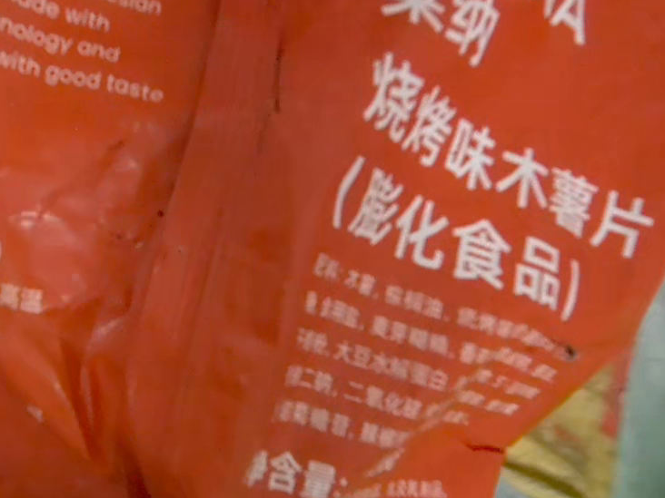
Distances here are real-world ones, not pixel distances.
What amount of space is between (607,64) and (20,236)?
0.326ft

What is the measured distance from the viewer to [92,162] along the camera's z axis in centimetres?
9.4

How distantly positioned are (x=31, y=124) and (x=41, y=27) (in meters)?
0.015

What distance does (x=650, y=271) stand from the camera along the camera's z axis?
120mm

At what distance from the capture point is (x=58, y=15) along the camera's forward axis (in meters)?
0.090

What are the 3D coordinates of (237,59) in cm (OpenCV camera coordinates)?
(-1.5, -2.7, 9.2)

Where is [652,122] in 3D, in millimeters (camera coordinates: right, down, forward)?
(52, -20, 117)

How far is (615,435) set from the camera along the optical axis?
1.132 ft

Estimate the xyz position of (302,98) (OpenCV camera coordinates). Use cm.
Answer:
(-0.5, -2.1, 9.0)

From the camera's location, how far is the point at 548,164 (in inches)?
4.31

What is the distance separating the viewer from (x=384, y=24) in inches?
3.65

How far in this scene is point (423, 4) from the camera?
0.094 metres

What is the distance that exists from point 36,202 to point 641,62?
4.03 inches

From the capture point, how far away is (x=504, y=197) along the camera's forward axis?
0.105 m

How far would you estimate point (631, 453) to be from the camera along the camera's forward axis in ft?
1.240
